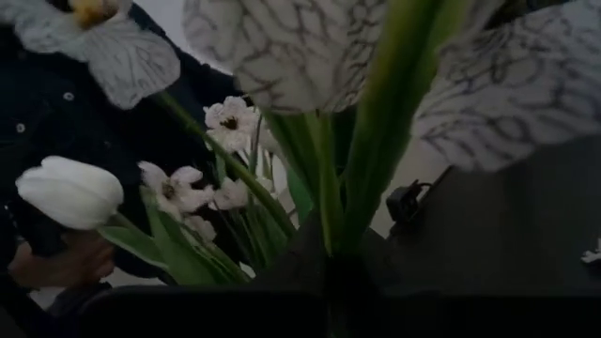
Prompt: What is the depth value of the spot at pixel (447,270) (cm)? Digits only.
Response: 38.2

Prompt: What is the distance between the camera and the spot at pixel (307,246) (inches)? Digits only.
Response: 2.9

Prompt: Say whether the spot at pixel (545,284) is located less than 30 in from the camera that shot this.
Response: Yes.

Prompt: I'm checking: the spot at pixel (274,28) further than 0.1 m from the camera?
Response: No.

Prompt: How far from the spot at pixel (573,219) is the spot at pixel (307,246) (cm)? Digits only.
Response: 44.8

